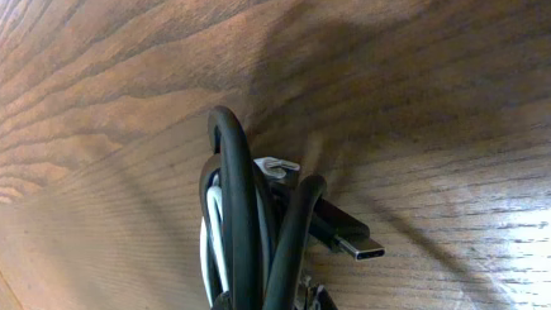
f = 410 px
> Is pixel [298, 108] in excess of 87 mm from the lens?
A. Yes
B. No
A.
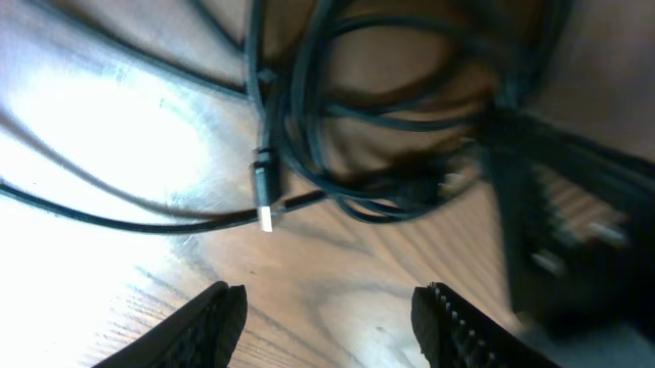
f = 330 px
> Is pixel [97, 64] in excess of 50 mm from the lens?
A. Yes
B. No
A.
